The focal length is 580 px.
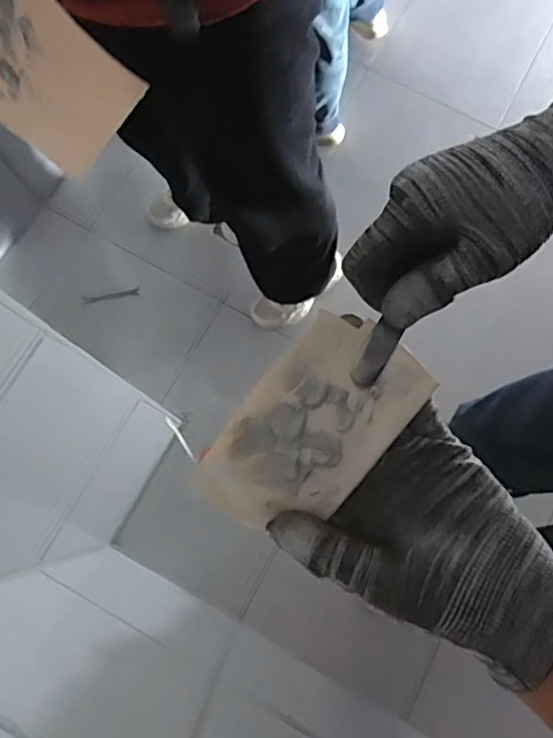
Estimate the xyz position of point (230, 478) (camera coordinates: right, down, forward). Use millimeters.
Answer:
(-22, 51, 279)

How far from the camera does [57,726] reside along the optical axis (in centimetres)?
54.9

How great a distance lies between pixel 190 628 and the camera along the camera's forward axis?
0.978 m

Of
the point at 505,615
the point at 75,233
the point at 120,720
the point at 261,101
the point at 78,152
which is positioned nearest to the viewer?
the point at 505,615

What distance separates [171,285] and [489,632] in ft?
4.257

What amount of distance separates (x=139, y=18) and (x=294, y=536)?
519 mm

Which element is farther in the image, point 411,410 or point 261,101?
point 261,101

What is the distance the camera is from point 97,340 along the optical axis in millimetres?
1461

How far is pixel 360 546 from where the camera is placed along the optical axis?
262 millimetres

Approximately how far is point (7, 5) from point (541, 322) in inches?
60.61

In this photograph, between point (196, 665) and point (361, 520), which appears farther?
point (196, 665)

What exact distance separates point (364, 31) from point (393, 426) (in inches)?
60.54

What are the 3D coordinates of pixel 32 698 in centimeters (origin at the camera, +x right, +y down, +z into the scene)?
(-22.4, 30.3, 57.0)

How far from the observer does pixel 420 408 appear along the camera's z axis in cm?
28.6

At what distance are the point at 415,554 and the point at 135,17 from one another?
1.802 ft

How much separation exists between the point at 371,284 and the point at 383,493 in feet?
0.344

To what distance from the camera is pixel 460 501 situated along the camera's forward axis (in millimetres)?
274

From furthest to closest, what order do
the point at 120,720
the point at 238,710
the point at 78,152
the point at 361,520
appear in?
the point at 238,710 → the point at 120,720 → the point at 78,152 → the point at 361,520

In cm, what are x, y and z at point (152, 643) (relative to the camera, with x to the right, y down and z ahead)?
(-17.9, 39.8, 88.6)

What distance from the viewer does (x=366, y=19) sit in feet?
4.765

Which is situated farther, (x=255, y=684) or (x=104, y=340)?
(x=104, y=340)

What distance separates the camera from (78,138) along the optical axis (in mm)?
495

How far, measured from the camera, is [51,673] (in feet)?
2.099
